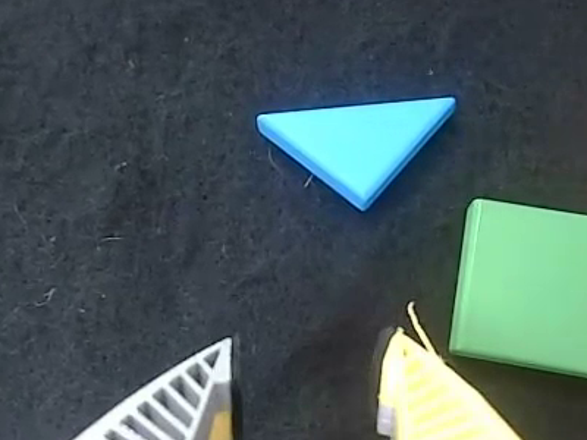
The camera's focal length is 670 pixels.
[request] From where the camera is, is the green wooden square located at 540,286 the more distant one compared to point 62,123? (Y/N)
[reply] N.
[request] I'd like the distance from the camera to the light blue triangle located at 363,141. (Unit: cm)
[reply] That's 16.1 centimeters.
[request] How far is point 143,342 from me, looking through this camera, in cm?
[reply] It's 15.8 centimeters away.
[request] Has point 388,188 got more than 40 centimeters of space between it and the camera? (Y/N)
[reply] N.
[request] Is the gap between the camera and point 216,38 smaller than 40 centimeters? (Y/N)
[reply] Y.
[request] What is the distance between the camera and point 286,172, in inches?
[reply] The camera is 6.6 inches from point 286,172.
